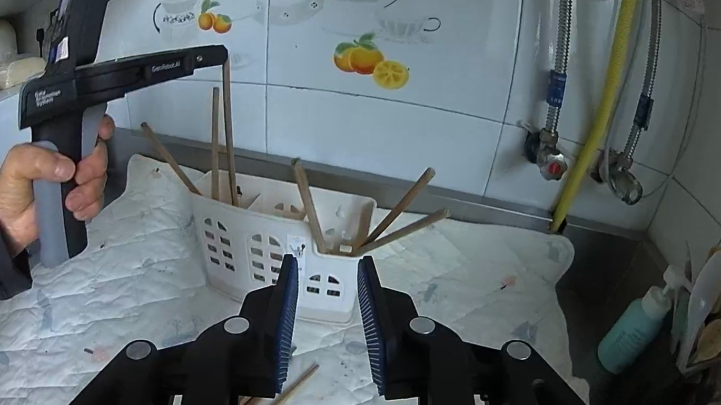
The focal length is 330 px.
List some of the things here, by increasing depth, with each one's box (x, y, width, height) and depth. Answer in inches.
- wooden chopstick: [292, 158, 35, 96], 8.4 in
- white plastic basket: [191, 171, 185, 152], 13.1 in

